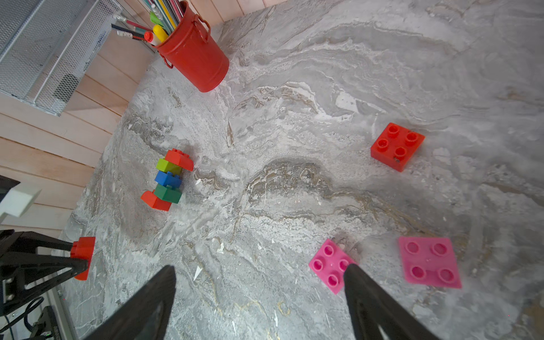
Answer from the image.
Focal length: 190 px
Which way, right or left in the camera view, would the dark green brick at (x=170, y=195) need to slide to close the horizontal gap with the pink lego brick at (x=429, y=262)? Answer: Right
If the rule is 'grab the dark green brick at (x=170, y=195) unless it is farther from the camera than the pink lego brick at (x=429, y=262)', should the dark green brick at (x=170, y=195) be grabbed? Answer: No
When the dark green brick at (x=170, y=195) is dragged toward the photo's centre, which side of it leads, right or left? Answer: Right
